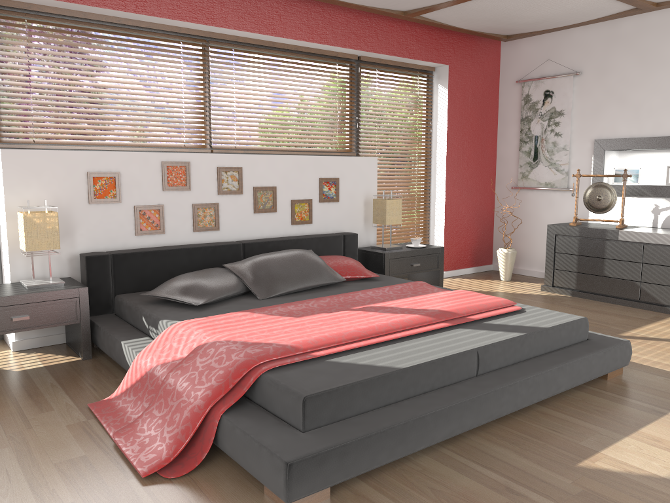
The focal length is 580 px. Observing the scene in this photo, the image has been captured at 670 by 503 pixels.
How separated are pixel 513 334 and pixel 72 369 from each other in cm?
234

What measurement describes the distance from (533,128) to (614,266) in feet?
5.82

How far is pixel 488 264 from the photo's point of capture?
251 inches

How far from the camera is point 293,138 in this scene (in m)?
4.94

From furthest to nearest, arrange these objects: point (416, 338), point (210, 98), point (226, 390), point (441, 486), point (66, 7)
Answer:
1. point (210, 98)
2. point (66, 7)
3. point (416, 338)
4. point (226, 390)
5. point (441, 486)

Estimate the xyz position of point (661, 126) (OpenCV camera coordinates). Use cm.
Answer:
(276, -105, 491)

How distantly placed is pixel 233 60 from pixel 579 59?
3229mm

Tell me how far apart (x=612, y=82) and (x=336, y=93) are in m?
2.48

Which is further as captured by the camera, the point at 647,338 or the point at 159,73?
the point at 159,73

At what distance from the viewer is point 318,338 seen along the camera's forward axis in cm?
251

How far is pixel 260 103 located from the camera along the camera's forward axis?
15.2 feet

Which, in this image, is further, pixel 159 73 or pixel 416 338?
pixel 159 73

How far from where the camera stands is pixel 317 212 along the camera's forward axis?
4.76 metres

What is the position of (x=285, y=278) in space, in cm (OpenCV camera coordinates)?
(-31, 17, 364)

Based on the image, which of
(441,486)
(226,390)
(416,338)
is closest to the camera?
(441,486)

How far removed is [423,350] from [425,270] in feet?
8.26

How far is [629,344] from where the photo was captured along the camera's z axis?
308 centimetres

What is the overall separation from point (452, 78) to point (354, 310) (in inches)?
138

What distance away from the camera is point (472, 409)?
230cm

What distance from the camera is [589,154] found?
542 cm

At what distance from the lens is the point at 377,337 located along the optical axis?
2628 mm

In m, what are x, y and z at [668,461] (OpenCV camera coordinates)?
(1.25, 0.79, 2.18)

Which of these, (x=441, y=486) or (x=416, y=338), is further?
(x=416, y=338)
